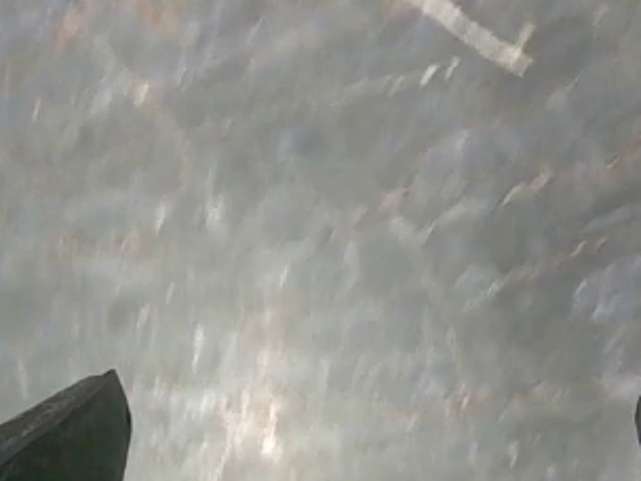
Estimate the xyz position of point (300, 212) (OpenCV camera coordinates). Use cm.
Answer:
(-0.5, -0.8, 27.5)

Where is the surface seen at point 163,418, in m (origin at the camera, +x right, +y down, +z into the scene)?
(-0.049, 0.056, 0.288)

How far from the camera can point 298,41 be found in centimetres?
27.4

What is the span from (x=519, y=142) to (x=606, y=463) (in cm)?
9.4

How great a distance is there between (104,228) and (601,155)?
0.153 m

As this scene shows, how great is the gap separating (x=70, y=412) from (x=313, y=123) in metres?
0.162

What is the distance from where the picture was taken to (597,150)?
9.86 inches

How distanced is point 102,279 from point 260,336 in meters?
0.055

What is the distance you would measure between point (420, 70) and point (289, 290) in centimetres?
7.5

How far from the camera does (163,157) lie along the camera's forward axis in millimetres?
287

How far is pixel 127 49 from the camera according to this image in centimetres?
29.0

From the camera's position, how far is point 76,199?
0.295 metres

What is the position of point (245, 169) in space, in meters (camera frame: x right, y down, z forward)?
(-0.022, -0.021, 0.279)

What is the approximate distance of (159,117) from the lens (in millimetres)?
287

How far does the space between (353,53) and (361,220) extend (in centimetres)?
4.9

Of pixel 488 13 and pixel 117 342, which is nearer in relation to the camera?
pixel 488 13

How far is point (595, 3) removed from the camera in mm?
250

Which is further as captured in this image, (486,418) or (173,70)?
(173,70)

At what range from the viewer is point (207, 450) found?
28.4 cm

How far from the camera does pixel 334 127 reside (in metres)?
0.272

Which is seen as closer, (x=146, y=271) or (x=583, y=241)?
(x=583, y=241)
